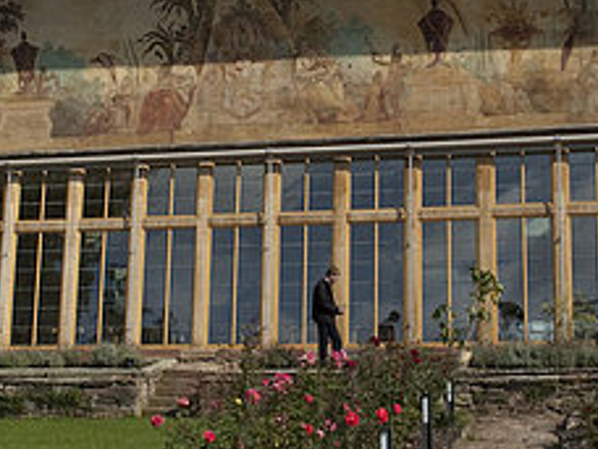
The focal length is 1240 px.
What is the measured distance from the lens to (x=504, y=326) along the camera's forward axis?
21866mm

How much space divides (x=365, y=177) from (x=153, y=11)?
5321 millimetres

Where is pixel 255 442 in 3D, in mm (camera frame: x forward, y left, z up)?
(8267, 285, -1424)

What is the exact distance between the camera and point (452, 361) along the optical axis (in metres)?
16.9

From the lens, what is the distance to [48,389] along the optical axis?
18887 mm

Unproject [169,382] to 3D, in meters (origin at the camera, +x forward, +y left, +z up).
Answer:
(19.40, 2.01, -2.42)

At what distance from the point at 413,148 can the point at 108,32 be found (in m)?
6.49

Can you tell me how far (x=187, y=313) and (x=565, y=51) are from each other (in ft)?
27.7

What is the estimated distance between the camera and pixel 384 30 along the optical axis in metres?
23.0

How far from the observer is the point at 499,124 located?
73.6ft

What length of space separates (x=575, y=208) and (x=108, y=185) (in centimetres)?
885

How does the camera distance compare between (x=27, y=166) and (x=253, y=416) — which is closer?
(x=253, y=416)

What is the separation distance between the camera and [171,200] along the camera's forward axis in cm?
2381

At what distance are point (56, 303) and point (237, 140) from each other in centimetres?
468

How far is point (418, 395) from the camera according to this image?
13.2 m

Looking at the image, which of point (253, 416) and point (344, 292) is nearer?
point (253, 416)

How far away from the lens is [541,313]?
2179cm

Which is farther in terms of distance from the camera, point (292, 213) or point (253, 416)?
point (292, 213)

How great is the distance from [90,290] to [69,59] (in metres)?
4.58

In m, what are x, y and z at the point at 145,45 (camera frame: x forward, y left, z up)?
(24.13, 3.00, 3.48)

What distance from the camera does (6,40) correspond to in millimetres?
24775
